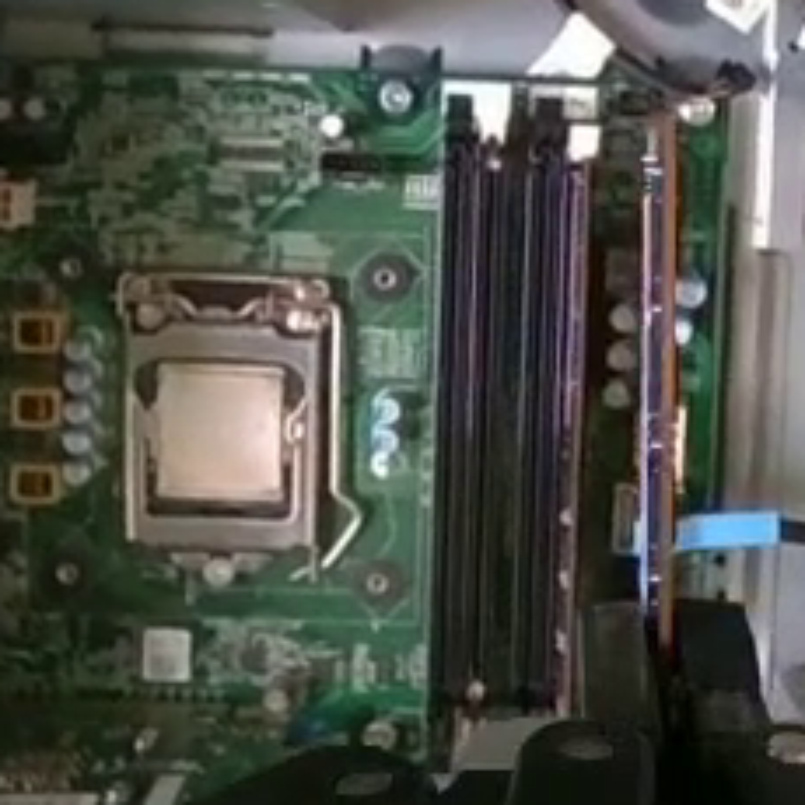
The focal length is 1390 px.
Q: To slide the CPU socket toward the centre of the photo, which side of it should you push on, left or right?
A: left
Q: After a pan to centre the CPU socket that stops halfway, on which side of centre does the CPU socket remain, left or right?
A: left
